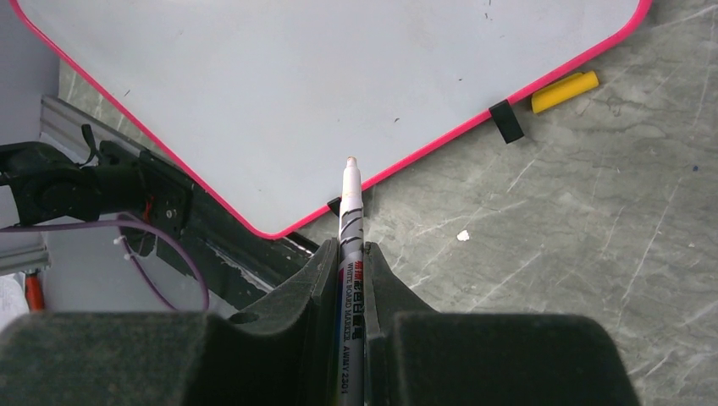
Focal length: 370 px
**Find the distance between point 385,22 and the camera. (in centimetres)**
23.5 cm.

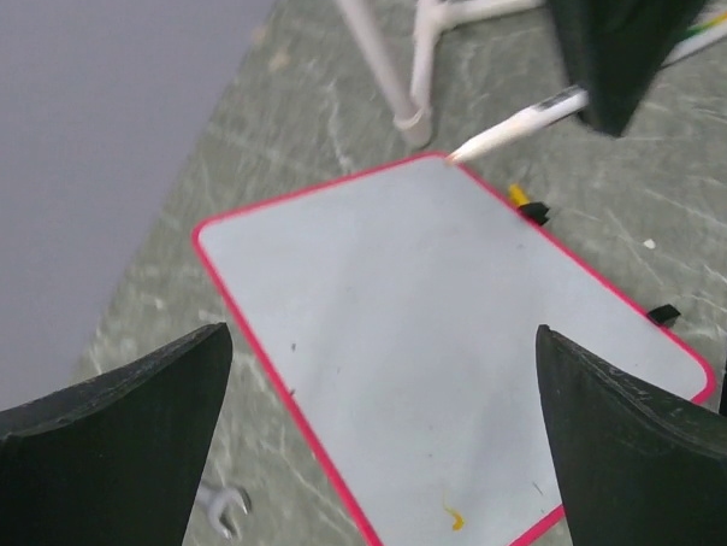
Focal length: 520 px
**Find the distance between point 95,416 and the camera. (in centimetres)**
8.9 cm.

